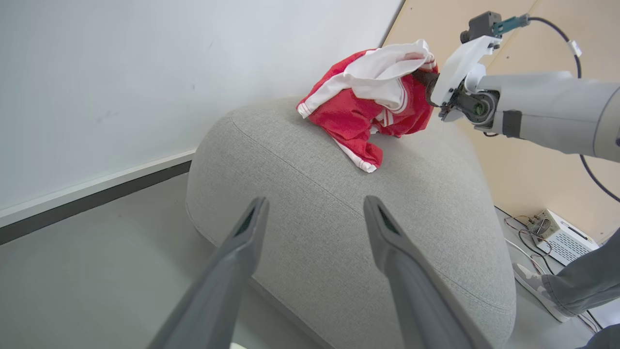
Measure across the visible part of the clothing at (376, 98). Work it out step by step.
True size ≈ 18.7 cm
Endpoints: (336, 143), (427, 44)
Apparent size = √((427 - 336)² + (143 - 44)²) = 134 px
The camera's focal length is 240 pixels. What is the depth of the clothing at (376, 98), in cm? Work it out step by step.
Distance from the camera = focal length · true size / apparent size = 240 · 18.7 / 134 = 33.5 cm
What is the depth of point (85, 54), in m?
0.345
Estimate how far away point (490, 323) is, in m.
0.285
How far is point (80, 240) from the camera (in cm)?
43.9
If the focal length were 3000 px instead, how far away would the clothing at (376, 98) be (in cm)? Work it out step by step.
Distance from the camera = focal length · true size / apparent size = 3000 · 18.7 / 134 = 418.7 cm
